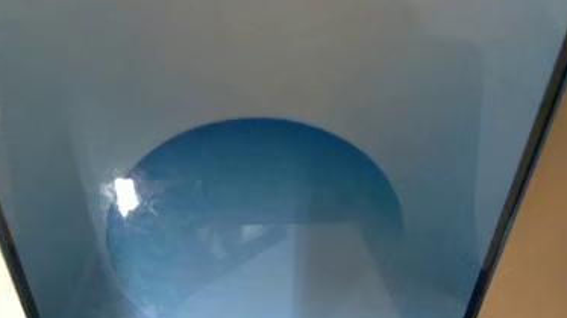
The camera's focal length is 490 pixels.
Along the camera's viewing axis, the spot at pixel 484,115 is 2.5 in out.
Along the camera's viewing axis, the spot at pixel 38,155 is 2.5 in out.
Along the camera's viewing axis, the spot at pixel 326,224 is 2.8 in out.
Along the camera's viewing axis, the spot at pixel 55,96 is 2.4 in out.
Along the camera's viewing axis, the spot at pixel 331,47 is 2.3 in out.
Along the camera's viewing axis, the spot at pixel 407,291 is 3.1 in out.
